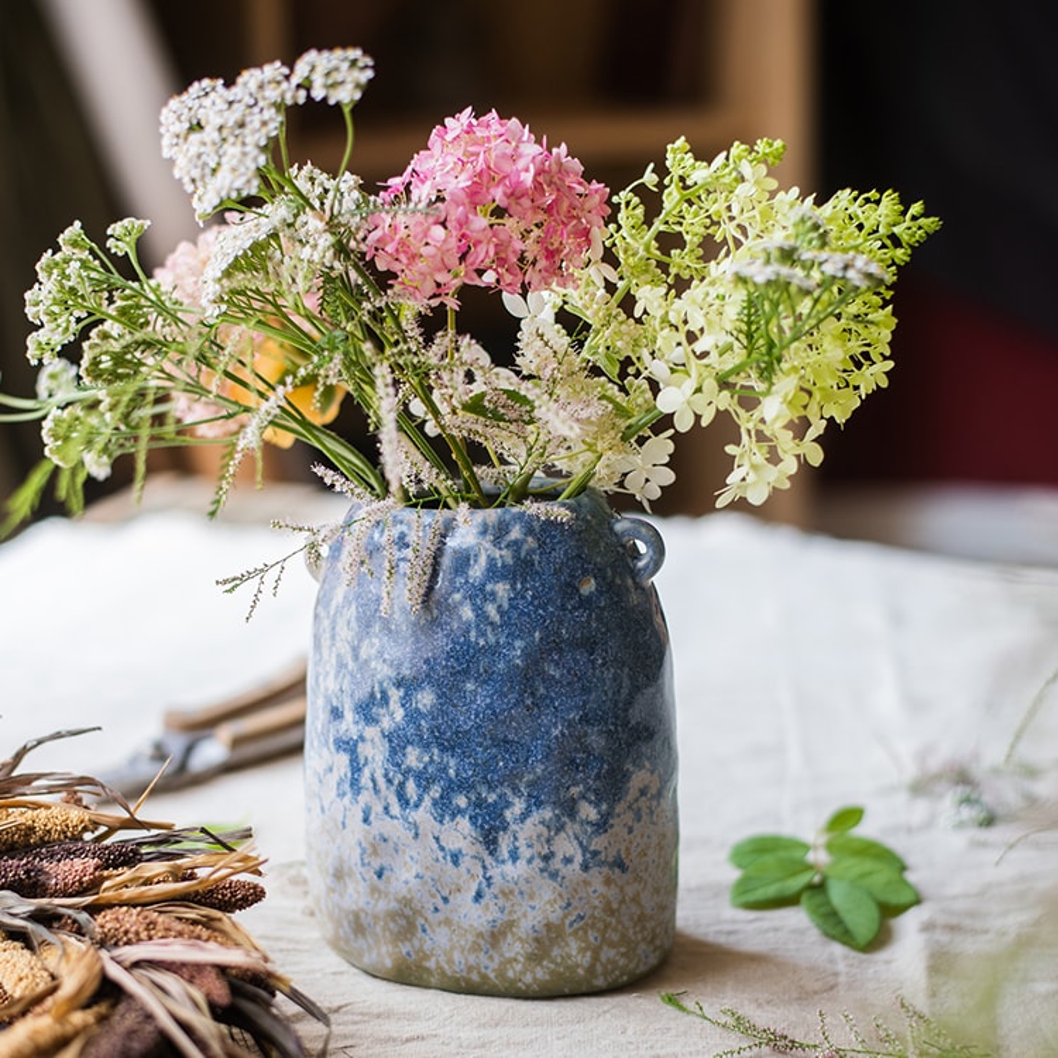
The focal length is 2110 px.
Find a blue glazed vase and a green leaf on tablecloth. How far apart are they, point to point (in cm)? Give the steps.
Blue glazed vase: pixel (491, 751), depth ≈ 85.7 cm
Green leaf on tablecloth: pixel (825, 879), depth ≈ 100.0 cm
Offset across the image ≈ 17.3 cm
Depth offset = 100.0 − 85.7 = 14.3 cm
Distance = √(offset across the image² + depth offset²) = √(17.3² + 14.3²) = 22.4 cm
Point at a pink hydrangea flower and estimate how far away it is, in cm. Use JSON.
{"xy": [485, 215], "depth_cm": 83.8}
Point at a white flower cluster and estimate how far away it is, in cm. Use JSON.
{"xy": [248, 122], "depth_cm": 79.1}
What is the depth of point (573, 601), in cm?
86.3
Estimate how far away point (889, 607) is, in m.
1.453
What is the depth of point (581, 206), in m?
0.831
